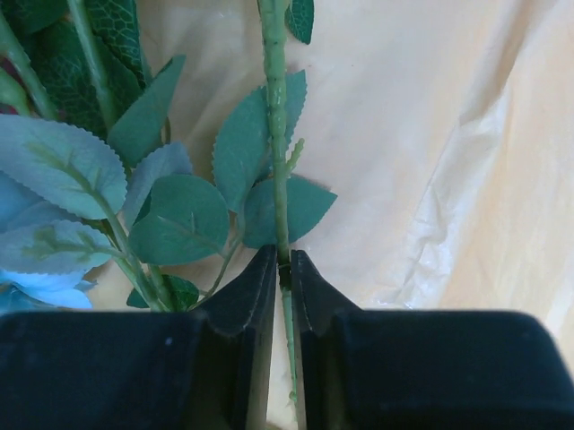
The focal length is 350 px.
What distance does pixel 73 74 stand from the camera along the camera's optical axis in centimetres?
10.1

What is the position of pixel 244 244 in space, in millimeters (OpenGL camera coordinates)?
(-17, -12, -139)

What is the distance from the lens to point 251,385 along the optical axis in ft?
0.216

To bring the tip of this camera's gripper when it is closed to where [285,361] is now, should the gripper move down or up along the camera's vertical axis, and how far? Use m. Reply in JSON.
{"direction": "down", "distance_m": 0.055}

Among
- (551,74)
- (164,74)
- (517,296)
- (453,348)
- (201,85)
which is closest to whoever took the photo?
(453,348)

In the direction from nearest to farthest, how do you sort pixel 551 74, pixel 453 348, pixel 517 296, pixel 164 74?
pixel 453 348 → pixel 164 74 → pixel 551 74 → pixel 517 296

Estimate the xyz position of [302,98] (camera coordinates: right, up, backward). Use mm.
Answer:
(5, 42, -127)

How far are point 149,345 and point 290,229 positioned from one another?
11.3 centimetres

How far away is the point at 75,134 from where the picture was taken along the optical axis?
0.251ft

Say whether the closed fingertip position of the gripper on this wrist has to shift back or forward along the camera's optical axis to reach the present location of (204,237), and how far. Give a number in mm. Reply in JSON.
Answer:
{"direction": "back", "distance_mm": 37}

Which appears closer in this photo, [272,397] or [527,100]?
[527,100]

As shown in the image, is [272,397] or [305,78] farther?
[272,397]

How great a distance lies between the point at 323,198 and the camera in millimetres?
145

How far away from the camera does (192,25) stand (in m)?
0.111

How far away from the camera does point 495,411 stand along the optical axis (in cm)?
2.9

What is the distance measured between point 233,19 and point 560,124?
0.533 ft

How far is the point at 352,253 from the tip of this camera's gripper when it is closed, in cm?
3.5

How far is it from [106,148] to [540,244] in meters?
0.225

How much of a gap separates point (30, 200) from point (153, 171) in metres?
0.032

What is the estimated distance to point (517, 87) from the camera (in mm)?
155

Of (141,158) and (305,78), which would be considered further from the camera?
(305,78)

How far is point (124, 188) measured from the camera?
0.092 metres

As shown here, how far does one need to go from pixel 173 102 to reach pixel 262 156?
3.5cm

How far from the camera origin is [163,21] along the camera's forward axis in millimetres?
108

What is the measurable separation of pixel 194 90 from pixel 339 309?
86 mm

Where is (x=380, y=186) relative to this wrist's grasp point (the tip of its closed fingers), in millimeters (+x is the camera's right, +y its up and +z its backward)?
(43, 30, -5)

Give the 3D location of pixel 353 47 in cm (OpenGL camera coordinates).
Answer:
(2.4, 6.2, -12.9)
